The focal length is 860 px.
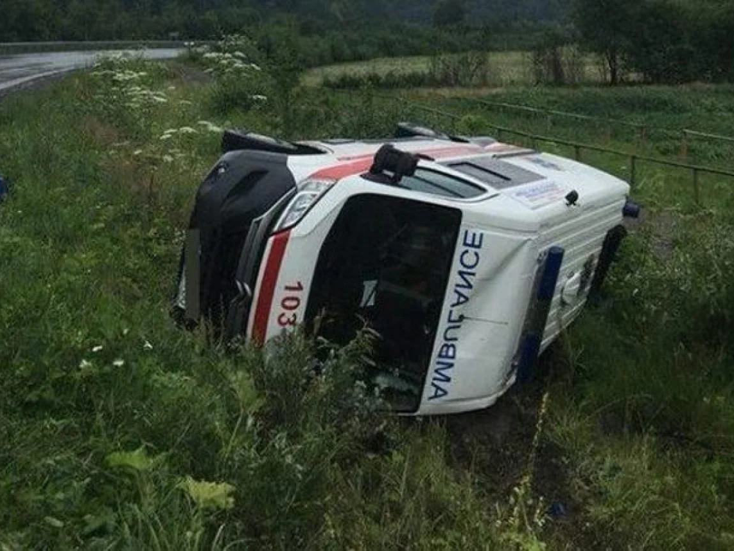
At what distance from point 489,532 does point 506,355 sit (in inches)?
61.8

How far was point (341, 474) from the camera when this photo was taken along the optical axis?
403 cm

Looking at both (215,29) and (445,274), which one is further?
(215,29)

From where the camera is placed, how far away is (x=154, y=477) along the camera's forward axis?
3.09 m

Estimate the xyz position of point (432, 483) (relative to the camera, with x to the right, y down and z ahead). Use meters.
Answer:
(0.32, 1.02, 4.25)

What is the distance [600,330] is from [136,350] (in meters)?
3.92

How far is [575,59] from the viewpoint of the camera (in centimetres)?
5512

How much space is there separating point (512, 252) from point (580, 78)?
51.1 metres

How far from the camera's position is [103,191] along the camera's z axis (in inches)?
333

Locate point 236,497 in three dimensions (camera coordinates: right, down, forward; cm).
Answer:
(-48, 82, 316)

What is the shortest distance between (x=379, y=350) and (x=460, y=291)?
2.20 feet

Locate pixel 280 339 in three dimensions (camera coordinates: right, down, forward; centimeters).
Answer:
(-47, 34, 463)

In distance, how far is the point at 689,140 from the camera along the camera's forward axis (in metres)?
29.1

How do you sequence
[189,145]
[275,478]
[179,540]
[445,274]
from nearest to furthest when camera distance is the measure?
[179,540] < [275,478] < [445,274] < [189,145]

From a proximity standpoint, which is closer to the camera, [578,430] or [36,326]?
[36,326]

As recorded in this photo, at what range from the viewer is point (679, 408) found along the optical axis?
5864 mm

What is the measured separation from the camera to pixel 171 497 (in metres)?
3.00

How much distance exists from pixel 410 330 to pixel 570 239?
1.30m

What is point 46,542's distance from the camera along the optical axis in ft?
8.84

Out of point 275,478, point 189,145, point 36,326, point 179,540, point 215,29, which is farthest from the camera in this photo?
point 215,29

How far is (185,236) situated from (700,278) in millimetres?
3935

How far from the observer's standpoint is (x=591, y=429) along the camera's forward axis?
18.6ft

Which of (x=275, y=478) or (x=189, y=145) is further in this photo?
(x=189, y=145)
